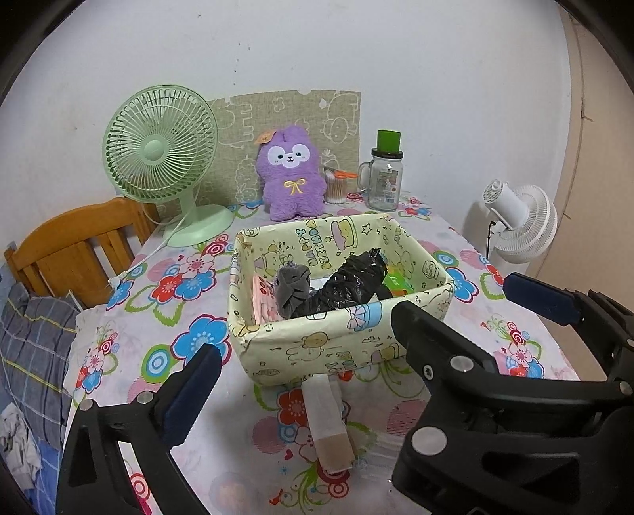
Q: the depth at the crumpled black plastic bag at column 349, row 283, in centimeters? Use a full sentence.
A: The camera is separated from the crumpled black plastic bag at column 349, row 283 by 22.2 centimeters.
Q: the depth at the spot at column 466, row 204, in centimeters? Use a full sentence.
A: The camera is separated from the spot at column 466, row 204 by 73.0 centimeters.
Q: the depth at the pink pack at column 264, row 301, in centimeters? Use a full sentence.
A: The camera is separated from the pink pack at column 264, row 301 by 24.6 centimeters.
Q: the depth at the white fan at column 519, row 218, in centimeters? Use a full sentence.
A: The camera is separated from the white fan at column 519, row 218 by 55.4 centimeters.
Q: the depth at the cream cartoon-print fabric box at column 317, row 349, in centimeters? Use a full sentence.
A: The camera is separated from the cream cartoon-print fabric box at column 317, row 349 by 18.9 centimeters.
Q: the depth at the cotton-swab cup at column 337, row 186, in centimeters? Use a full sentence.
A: The camera is separated from the cotton-swab cup at column 337, row 186 by 54.3 centimeters.
